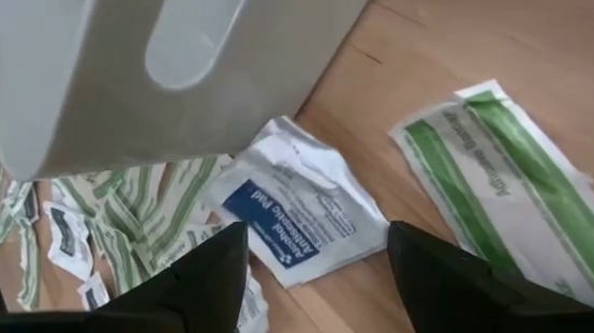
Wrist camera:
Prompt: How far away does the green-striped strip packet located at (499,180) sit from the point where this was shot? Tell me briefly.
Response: Depth: 9.3 cm.

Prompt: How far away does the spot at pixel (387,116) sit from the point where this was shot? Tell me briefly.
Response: Depth: 11.2 cm.

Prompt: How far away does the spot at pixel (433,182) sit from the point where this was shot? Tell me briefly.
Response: Depth: 10.3 cm.

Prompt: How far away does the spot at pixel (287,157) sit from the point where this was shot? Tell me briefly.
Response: Depth: 12.6 cm.

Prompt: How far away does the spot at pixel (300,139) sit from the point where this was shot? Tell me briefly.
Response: Depth: 12.5 cm.

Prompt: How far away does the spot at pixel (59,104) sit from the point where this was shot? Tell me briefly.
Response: Depth: 6.5 cm.

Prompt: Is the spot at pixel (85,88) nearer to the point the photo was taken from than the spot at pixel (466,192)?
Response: Yes

